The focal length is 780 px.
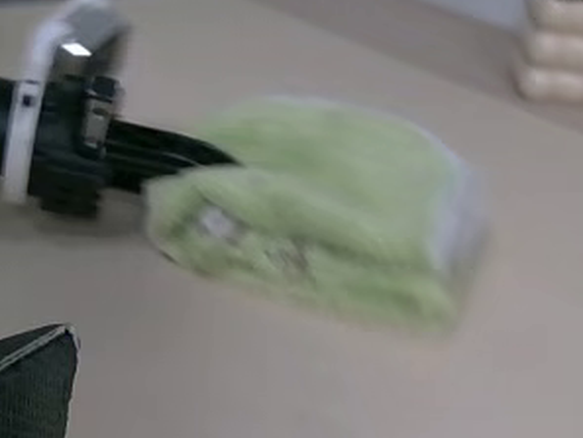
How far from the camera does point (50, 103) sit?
14.07 inches

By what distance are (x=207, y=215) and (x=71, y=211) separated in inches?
2.85

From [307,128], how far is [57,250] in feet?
0.47

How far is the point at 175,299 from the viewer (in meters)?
0.34

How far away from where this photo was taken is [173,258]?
14.54 inches

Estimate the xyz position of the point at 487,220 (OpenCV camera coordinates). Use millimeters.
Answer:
(109, 2, 434)

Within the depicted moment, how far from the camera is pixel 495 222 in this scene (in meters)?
0.43

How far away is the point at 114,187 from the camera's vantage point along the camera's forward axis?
376mm

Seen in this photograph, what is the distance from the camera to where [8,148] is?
1.143 feet

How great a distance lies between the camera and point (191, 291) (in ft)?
1.15

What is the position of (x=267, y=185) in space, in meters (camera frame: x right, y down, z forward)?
(-0.011, -0.015, 0.359)

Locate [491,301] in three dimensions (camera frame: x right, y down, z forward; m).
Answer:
(0.094, 0.039, 0.361)

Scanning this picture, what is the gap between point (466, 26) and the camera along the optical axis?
81.1 cm

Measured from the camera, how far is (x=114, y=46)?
15.26 inches

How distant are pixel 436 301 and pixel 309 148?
0.11 meters
